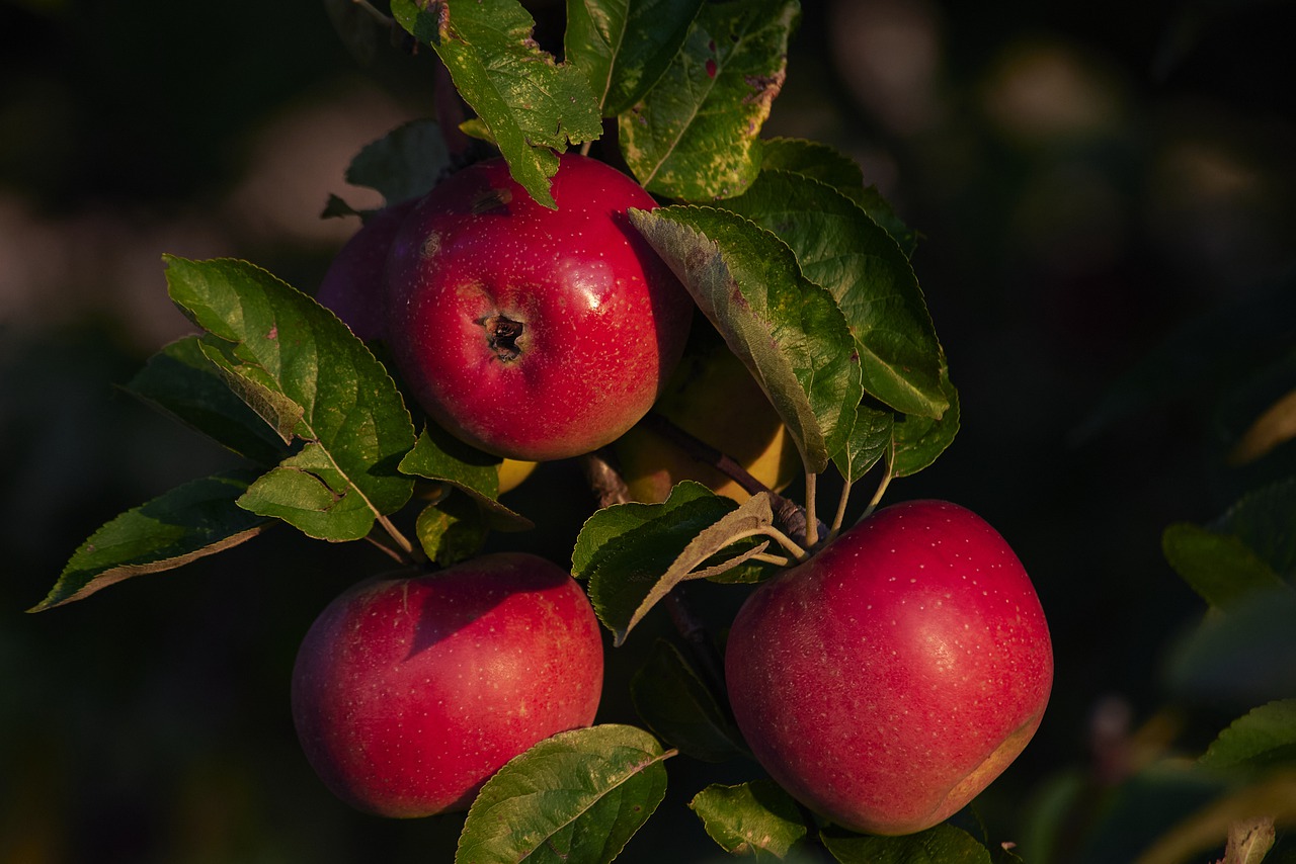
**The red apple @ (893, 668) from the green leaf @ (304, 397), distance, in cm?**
Approximately 14.2cm.

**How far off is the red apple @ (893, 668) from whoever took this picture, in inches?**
Approximately 14.4in.

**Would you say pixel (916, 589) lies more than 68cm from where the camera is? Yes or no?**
No.

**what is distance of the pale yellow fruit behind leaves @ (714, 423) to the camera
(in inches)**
Approximately 17.1in.

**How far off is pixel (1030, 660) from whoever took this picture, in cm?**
Approximately 37.6cm.

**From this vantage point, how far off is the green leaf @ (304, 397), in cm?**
Approximately 38.8cm.

